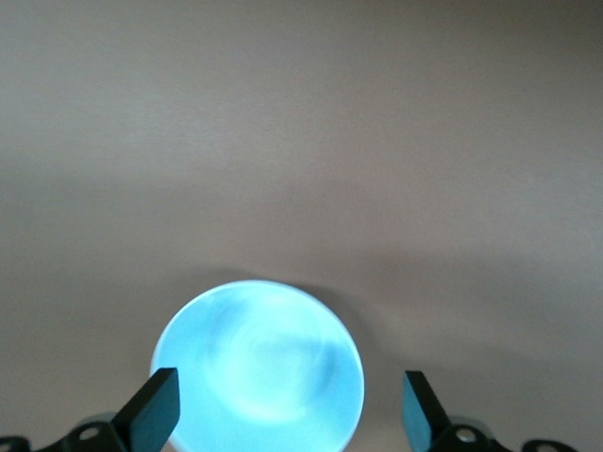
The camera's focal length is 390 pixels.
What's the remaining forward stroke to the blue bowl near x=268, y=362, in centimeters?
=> The blue bowl near x=268, y=362 lies ahead of the gripper tips, along the gripper axis, by 8.6 centimeters.
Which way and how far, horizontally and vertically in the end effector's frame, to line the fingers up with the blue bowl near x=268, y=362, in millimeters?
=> In the tool frame, pointing the fingers straight at the blue bowl near x=268, y=362 calls for a shift of 22 millimeters left and 31 millimeters down.
